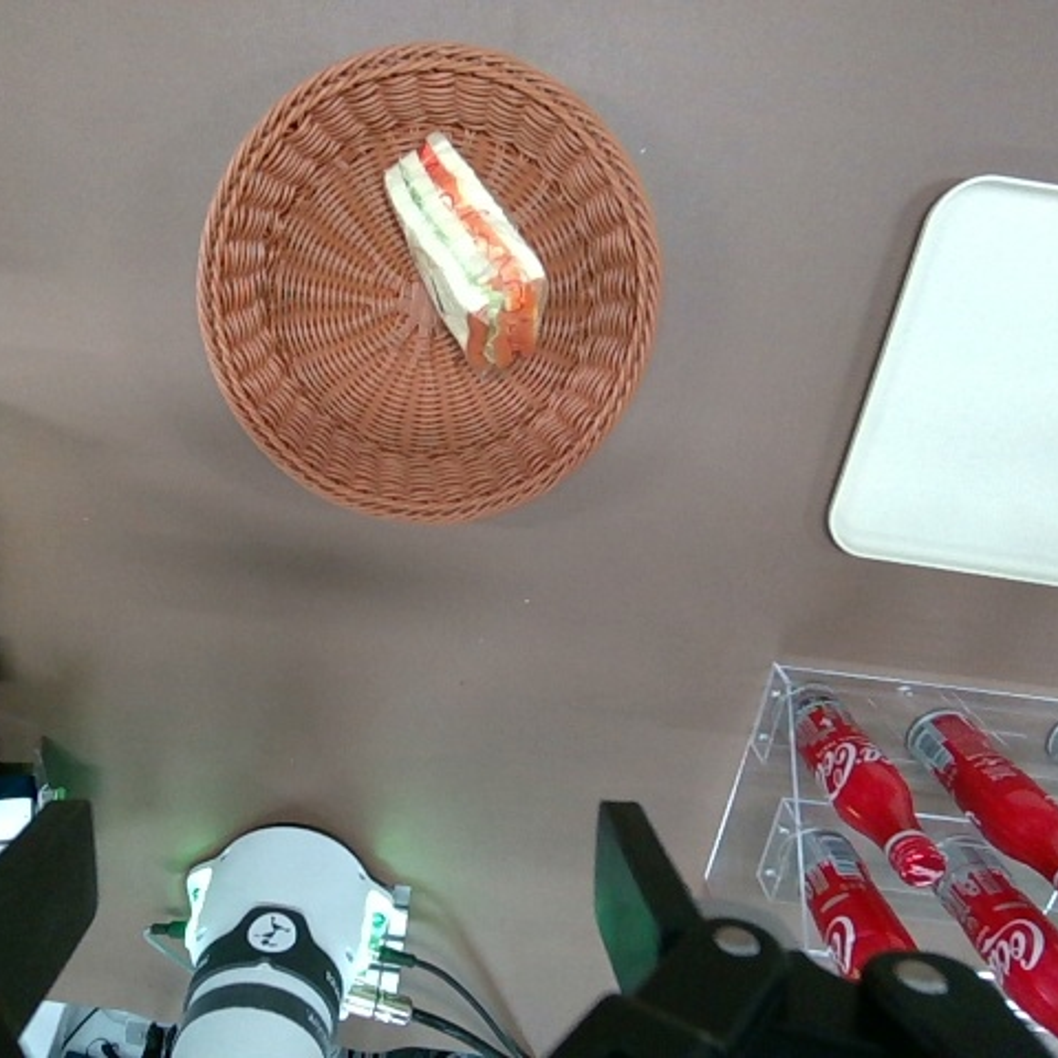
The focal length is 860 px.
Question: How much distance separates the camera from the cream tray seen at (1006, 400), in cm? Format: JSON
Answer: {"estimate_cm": 59.8}

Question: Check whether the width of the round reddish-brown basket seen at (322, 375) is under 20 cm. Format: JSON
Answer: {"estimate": false}

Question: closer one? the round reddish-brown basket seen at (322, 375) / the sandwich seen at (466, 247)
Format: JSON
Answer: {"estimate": "sandwich"}

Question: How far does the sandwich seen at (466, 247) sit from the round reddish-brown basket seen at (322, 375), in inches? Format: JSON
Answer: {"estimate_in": 6.4}

